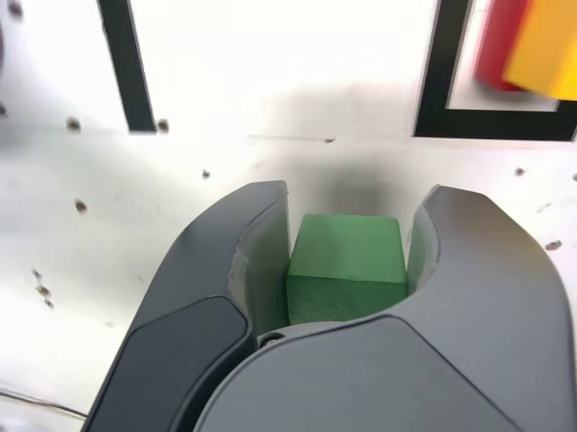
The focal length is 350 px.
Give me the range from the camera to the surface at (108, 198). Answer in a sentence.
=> The surface at (108, 198) appears at a camera distance of 270 mm.
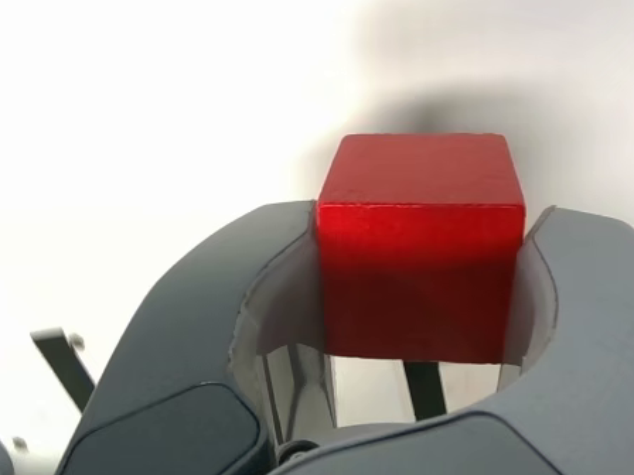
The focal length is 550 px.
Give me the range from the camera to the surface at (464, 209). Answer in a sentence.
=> The surface at (464, 209) appears at a camera distance of 101 mm.
